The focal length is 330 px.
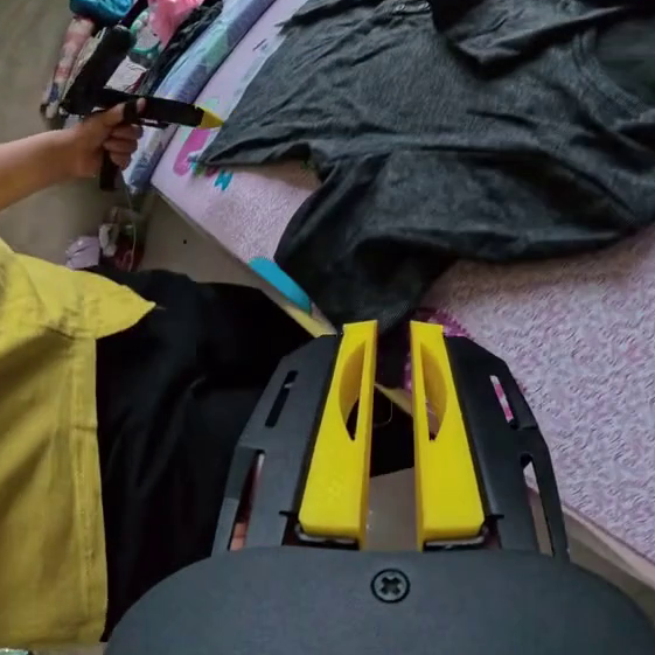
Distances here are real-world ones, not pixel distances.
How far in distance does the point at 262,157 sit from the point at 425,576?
0.406 m

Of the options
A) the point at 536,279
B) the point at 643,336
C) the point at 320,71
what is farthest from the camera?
the point at 320,71

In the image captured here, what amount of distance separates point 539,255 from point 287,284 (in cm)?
20.9

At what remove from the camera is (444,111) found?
219 mm

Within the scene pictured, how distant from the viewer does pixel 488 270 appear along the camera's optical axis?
0.187 meters

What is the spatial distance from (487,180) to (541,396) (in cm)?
14.0

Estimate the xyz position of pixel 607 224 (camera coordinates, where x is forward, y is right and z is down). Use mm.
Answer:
(134, 151, -59)

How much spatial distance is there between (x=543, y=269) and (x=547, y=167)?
65mm

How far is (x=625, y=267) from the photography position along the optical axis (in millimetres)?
131

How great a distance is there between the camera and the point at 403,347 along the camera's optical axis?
0.220m

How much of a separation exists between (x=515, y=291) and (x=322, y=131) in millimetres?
251

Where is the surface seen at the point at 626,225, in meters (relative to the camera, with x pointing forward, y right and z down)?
(0.125, 0.158, -0.057)

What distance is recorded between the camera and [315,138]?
308mm

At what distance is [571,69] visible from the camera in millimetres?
151

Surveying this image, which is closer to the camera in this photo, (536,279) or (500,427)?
(500,427)

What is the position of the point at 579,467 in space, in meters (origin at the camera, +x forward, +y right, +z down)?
(0.132, 0.130, 0.076)

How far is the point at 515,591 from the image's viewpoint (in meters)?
0.037

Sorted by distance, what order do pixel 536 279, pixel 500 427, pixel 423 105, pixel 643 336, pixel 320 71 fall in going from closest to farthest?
1. pixel 500 427
2. pixel 643 336
3. pixel 536 279
4. pixel 423 105
5. pixel 320 71

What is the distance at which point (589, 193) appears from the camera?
13.9cm

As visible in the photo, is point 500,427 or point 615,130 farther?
point 615,130

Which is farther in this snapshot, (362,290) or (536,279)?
(362,290)

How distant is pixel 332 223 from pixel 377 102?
142mm

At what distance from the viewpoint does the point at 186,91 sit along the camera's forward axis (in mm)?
600
